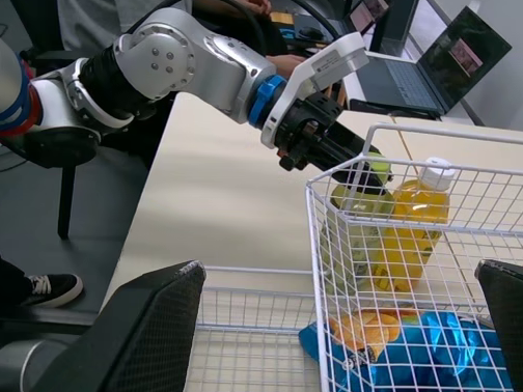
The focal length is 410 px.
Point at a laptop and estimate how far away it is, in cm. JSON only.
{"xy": [430, 85], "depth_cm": 109.3}
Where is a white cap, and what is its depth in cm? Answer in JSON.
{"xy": [437, 178], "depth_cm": 34.9}
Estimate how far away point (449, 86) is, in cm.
102.4
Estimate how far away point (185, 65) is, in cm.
34.2
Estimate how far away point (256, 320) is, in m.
0.376
